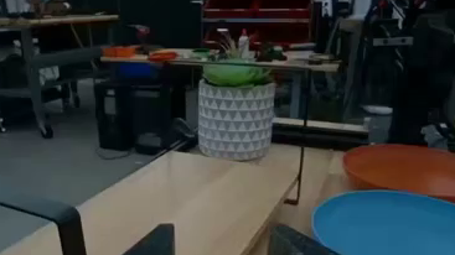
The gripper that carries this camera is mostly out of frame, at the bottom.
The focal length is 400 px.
1. How far does the TCP still need to travel forward to reach the level of the blue plate near (428, 244)? Roughly is fine. Spell it out.
Twenty-eight centimetres
2. With respect to the gripper, is the blue plate near (428, 244) located on the left or on the right?
Right
